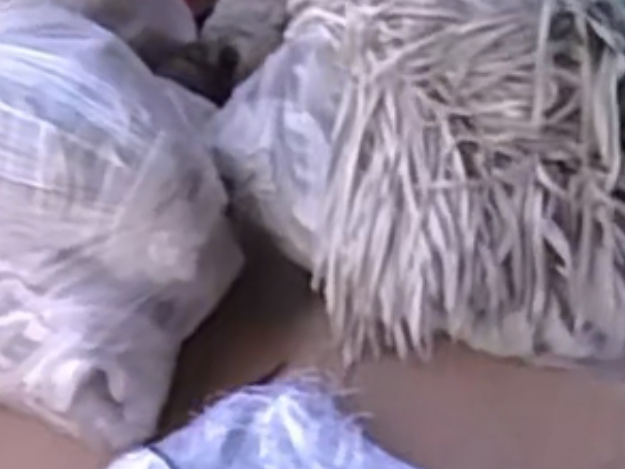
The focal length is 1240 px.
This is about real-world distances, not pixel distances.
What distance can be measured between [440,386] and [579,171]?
0.837ft

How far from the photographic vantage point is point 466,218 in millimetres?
1173

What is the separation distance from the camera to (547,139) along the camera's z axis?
121.8 cm

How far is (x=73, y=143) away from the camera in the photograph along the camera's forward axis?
4.004 feet

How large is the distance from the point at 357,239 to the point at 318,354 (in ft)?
0.598

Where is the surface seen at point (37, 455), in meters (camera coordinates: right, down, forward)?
(-0.269, 0.218, 1.255)

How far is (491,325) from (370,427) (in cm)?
16.1

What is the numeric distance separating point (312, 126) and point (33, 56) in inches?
11.58

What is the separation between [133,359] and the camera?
3.896 ft

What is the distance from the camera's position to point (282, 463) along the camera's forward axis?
1119mm

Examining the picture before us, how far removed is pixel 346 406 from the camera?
1146 millimetres

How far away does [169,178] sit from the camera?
1196 millimetres

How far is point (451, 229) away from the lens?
1169mm

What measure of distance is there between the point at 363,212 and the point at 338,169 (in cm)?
6.9

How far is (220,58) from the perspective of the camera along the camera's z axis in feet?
5.747

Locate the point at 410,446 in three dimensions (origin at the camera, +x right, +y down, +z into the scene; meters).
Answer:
(0.093, 0.201, 1.170)

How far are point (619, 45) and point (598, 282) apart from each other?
0.242 metres

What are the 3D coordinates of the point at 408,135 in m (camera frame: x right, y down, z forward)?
(0.095, -0.098, 1.227)

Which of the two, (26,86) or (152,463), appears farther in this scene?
(26,86)
